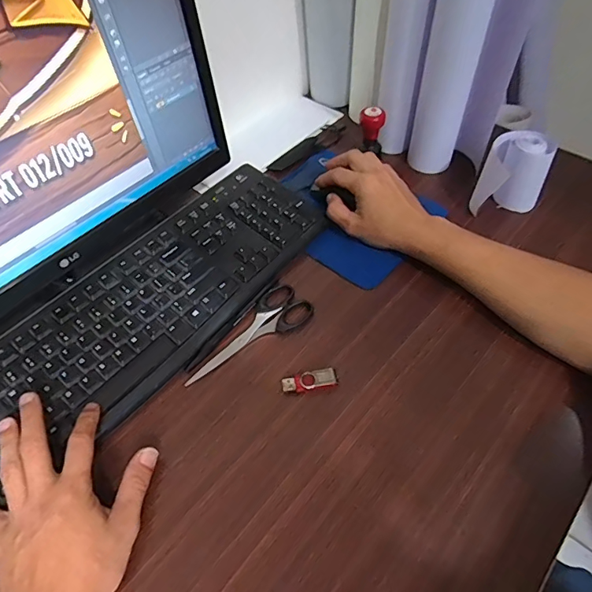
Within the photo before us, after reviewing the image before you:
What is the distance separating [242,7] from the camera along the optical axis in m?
0.680

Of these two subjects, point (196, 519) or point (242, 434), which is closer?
point (196, 519)

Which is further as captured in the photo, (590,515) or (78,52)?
(590,515)

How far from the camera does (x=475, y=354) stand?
0.450 metres

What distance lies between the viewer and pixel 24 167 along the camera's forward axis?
375mm

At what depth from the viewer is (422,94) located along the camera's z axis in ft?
1.937

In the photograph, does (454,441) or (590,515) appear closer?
(454,441)

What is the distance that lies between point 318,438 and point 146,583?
0.574ft

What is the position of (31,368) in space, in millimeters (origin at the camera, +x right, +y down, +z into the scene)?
(-254, 69, 434)

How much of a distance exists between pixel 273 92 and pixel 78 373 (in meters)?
0.560

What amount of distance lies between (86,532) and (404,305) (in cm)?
35.6

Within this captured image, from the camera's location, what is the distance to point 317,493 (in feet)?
1.248

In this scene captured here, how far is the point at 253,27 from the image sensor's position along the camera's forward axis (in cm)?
69.6

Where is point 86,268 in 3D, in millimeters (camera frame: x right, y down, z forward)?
(-246, -33, 531)

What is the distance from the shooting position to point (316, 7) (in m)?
0.643

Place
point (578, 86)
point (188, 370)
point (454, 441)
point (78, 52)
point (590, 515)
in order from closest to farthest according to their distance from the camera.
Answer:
point (78, 52) → point (454, 441) → point (188, 370) → point (578, 86) → point (590, 515)

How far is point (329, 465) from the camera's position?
0.393 meters

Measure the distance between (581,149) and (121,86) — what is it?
1121mm

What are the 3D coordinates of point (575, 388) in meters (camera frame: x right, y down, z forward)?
(0.272, 0.090, 0.441)

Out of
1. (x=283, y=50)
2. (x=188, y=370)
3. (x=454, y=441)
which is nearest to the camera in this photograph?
(x=454, y=441)

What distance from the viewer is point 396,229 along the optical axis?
51.7 centimetres

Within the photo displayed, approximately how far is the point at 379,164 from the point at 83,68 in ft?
1.058
